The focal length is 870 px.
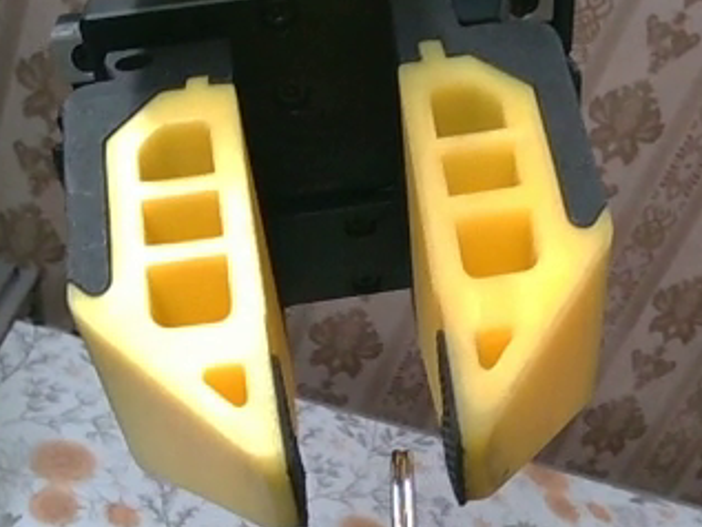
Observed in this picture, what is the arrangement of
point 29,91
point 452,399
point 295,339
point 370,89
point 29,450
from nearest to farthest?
point 452,399 → point 370,89 → point 29,450 → point 29,91 → point 295,339

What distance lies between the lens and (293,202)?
172mm

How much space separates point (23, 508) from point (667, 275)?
56.1 cm

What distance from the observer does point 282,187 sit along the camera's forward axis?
170mm

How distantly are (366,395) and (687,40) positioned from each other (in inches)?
16.19

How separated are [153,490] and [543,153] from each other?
479 millimetres

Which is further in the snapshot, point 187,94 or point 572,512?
point 572,512

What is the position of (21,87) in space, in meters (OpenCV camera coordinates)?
(-0.246, -0.131, 0.665)

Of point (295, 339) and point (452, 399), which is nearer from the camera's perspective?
point (452, 399)

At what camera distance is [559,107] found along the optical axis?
0.129m

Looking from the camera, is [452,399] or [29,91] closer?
[452,399]

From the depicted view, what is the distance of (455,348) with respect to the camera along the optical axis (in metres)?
0.110

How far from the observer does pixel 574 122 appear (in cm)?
12.7

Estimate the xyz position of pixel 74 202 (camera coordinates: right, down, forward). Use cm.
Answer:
(-3.9, -0.8, 12.5)

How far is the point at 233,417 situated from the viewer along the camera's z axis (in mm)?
106

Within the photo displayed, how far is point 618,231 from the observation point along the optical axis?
746 mm

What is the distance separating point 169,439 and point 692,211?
70.9cm

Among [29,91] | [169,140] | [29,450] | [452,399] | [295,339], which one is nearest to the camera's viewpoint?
[452,399]

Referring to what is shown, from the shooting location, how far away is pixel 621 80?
27.14 inches

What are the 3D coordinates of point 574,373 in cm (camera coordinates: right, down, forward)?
(3.1, 1.5, 11.7)

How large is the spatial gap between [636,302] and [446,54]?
27.20 inches

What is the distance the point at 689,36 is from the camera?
67.7 centimetres

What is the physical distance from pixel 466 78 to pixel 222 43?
1.64 inches
